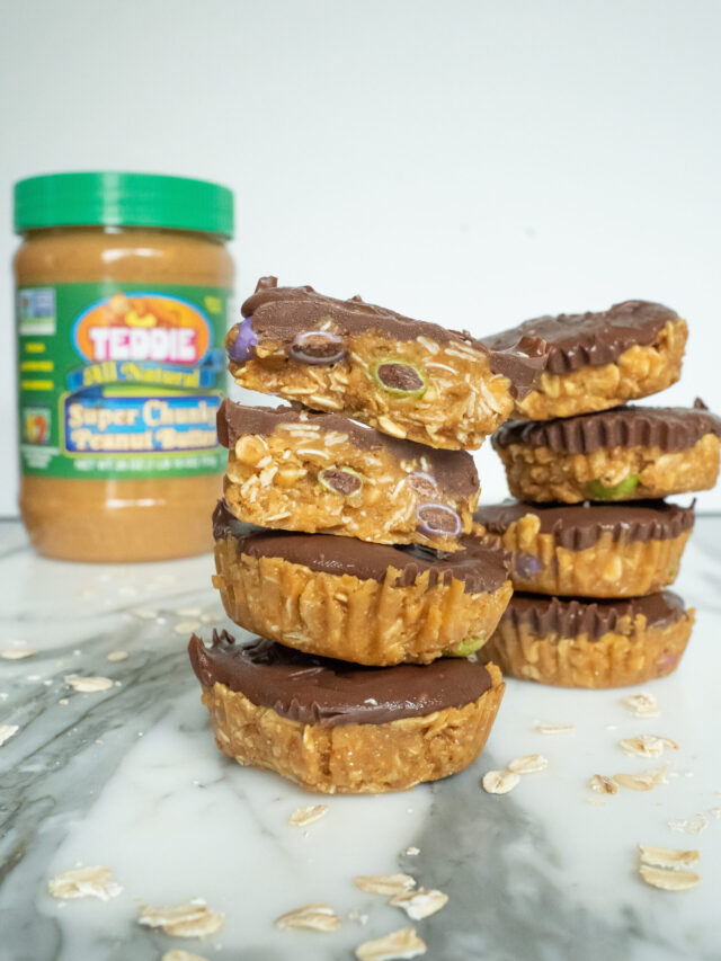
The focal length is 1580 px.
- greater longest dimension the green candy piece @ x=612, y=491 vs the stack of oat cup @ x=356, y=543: stack of oat cup
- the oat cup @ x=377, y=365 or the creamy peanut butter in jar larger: creamy peanut butter in jar
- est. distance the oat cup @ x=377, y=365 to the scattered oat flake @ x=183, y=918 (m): 0.13
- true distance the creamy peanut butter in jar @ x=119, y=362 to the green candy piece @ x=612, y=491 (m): 0.22
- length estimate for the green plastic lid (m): 0.08
